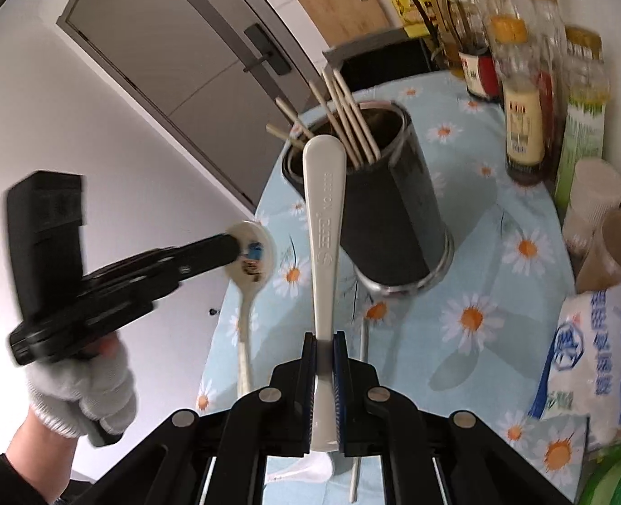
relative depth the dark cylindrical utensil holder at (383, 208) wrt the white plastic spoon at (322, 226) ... 82 mm
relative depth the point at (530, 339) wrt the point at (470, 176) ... -128 mm
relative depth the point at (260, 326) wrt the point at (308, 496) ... 158 mm
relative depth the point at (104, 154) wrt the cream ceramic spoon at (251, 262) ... 914 mm
